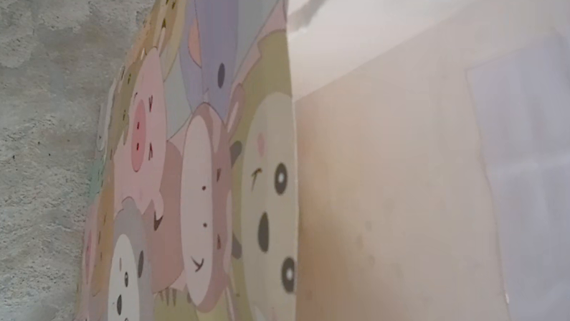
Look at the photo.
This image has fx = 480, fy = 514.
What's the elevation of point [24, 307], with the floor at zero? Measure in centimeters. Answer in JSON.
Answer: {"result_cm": 0.0}
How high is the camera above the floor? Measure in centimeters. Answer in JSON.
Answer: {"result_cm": 33.7}
